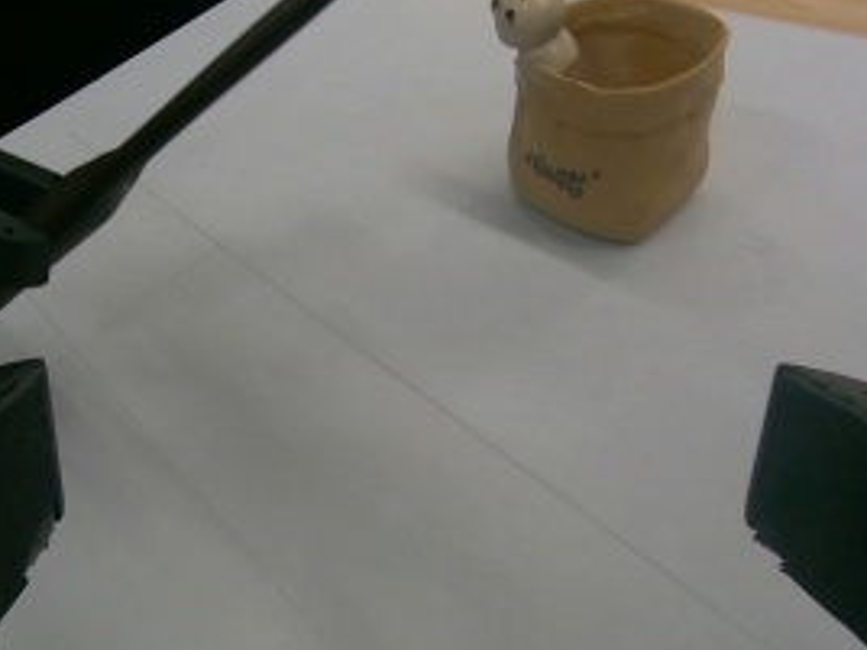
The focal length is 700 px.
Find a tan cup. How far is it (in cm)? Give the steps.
Location: (609, 121)
Edges: (518, 98), (706, 131)
Span in pixels = √((706 - 518)² + (131 - 98)²) = 191 px
Physical span ≈ 7.4 cm
Depth = focal length · physical span / span in pixels = 700 · 7.4 / 191 = 27.1 cm
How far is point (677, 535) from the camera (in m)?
0.227
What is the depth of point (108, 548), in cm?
27.9
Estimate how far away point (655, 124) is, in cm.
25.9
